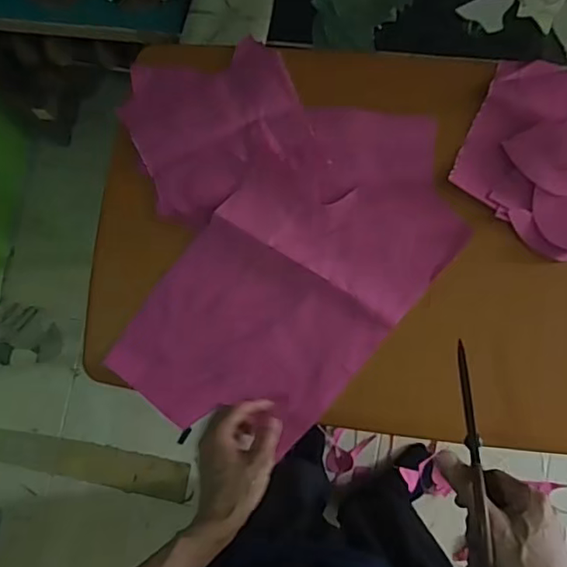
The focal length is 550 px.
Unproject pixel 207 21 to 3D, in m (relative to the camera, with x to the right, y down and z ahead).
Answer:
(-0.114, -0.384, 0.838)

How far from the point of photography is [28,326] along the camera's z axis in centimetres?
144.8

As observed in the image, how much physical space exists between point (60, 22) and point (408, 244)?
677mm

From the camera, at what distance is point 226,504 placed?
0.512 meters

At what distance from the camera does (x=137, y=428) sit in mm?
1587

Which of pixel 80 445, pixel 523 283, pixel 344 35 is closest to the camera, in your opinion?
pixel 523 283

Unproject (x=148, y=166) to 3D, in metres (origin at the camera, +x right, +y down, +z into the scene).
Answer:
(-0.178, -0.151, 0.728)

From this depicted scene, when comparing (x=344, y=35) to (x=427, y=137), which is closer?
(x=427, y=137)

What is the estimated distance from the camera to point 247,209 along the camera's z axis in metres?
0.711

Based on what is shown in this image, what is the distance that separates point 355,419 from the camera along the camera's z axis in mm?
677

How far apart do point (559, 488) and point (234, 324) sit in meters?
1.079

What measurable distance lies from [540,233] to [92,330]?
0.584 m

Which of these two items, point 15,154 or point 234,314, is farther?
point 15,154

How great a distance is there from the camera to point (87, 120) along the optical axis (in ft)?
5.071

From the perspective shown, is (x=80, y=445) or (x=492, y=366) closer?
(x=492, y=366)

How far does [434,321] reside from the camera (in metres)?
0.693

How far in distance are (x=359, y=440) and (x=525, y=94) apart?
0.912m

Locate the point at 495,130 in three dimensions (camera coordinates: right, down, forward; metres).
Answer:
(0.268, -0.193, 0.733)

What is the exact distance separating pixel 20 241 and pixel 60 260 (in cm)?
12.6

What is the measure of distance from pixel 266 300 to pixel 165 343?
138 mm

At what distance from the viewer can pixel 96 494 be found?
1515 millimetres

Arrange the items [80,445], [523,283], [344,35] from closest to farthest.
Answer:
[523,283] < [344,35] < [80,445]

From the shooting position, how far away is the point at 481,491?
43.8 centimetres
